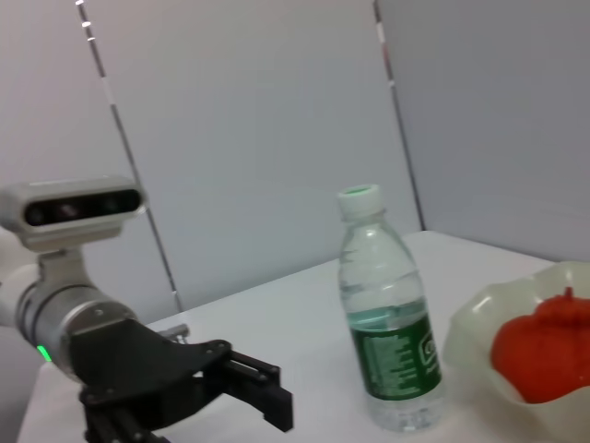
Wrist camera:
- Identify the one closer to the camera: the fruit plate seen at (479, 350) or the spot at (518, 275). Answer in JSON.
- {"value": "fruit plate seen at (479, 350)"}
- Identify the one closer to the camera: the spot at (504, 147) or the bottle seen at (387, 313). Answer in JSON.
- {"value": "bottle seen at (387, 313)"}
- Say the depth of the spot at (230, 214). Measure in cm. Answer in JSON.
- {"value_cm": 80.3}
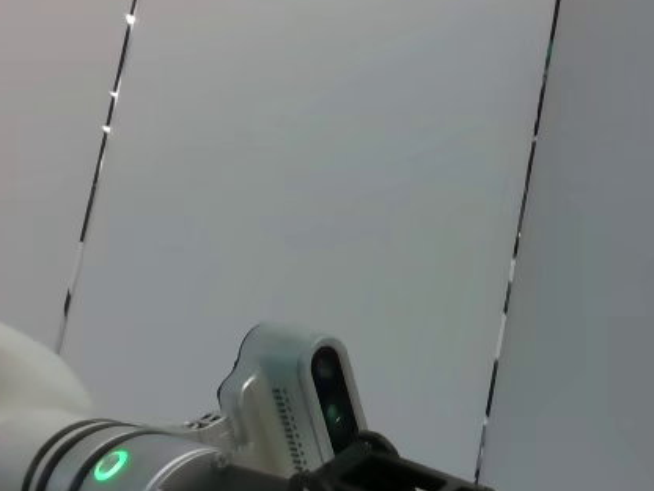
- Identify the one closer to the camera: the spot at (645, 274) or the spot at (595, 84). Answer in JSON.
- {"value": "spot at (645, 274)"}
- Say the depth of the spot at (478, 41). Measure in cm. Answer in JSON.
- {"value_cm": 91.8}
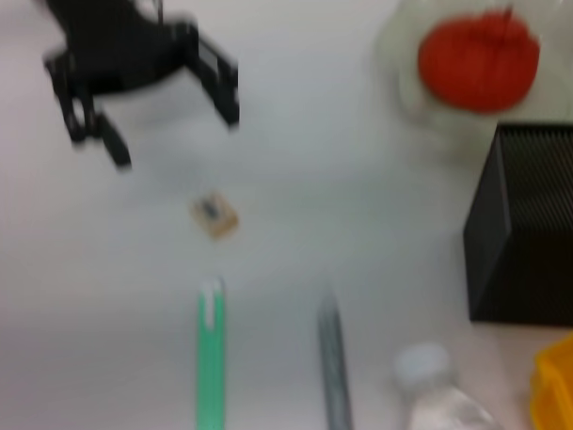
- Identify the one closer to the camera: the eraser seen at (214, 215) or the art knife seen at (211, 366). Answer in JSON.
- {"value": "art knife"}
- Say the depth of the bottle cap seen at (422, 366). Measure in cm. Answer in JSON.
- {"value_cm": 33.1}
